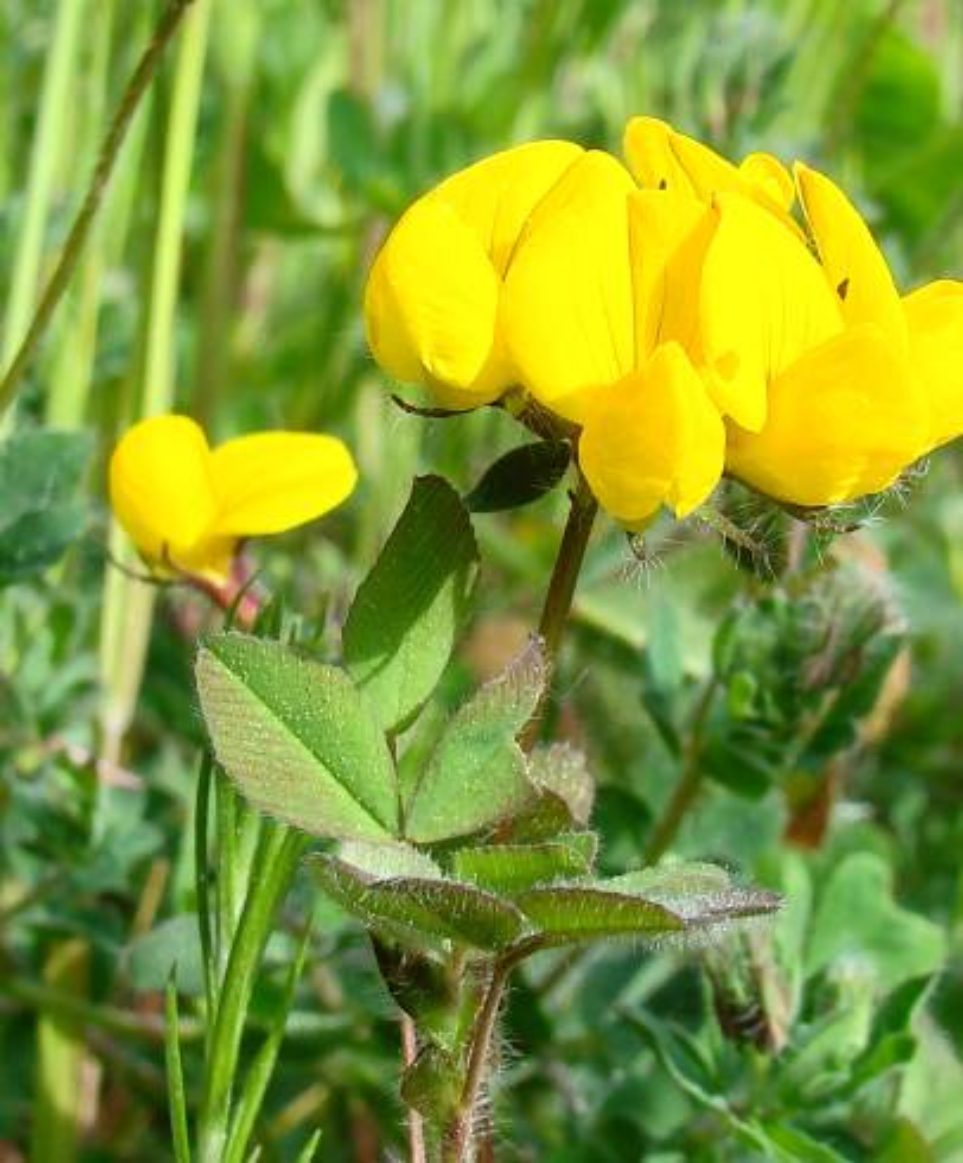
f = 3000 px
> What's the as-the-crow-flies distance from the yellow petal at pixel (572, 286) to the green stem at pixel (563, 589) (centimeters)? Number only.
1.5
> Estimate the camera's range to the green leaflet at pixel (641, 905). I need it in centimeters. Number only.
12.7
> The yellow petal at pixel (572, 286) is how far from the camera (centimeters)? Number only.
13.6
